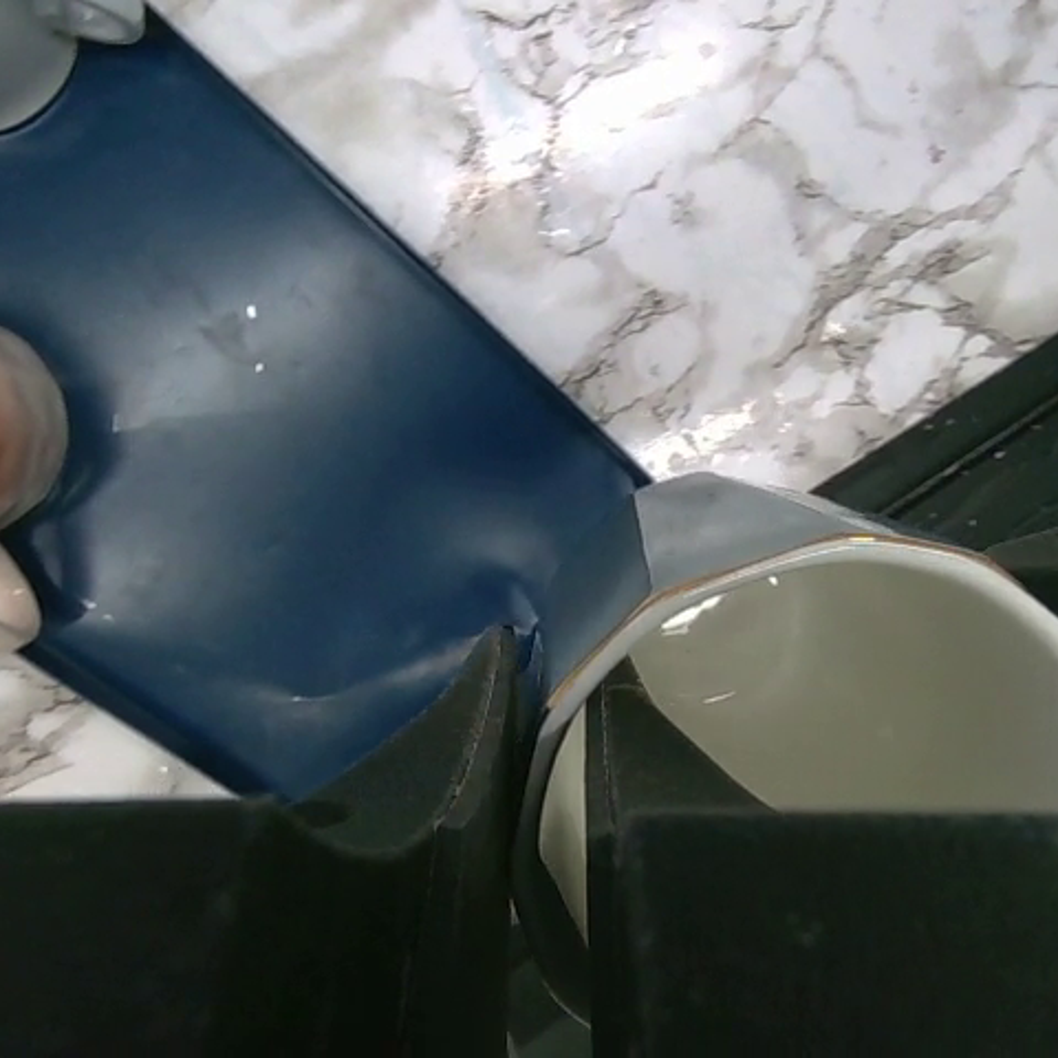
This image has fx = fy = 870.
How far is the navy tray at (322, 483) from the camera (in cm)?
33.6
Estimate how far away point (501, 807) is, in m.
0.102
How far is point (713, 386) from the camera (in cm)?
39.2
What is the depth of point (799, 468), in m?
0.412
